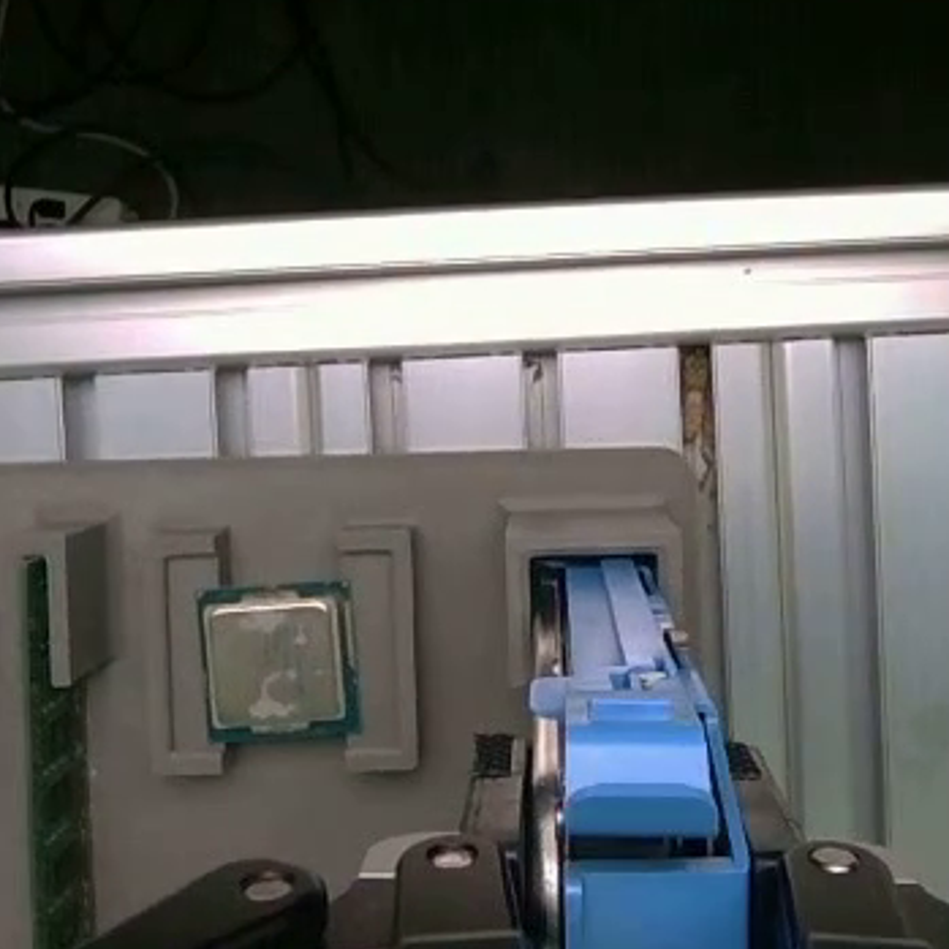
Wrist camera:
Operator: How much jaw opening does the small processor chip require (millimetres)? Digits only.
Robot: 35
